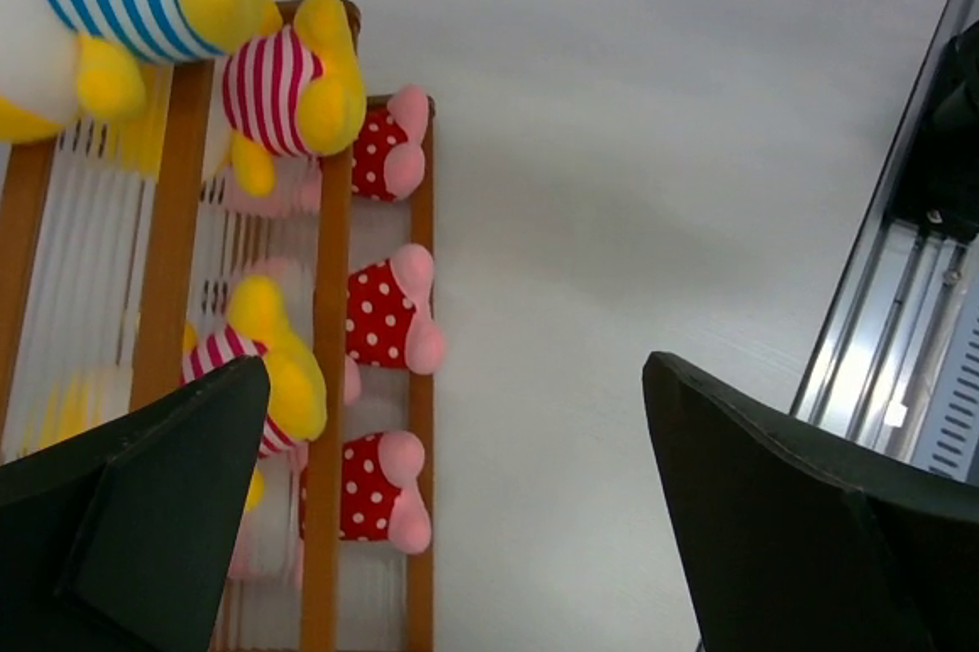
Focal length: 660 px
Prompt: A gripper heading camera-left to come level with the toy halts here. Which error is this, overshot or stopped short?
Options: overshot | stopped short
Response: stopped short

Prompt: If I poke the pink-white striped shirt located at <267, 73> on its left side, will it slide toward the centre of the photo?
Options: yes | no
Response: yes

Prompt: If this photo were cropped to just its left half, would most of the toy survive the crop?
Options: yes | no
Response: yes

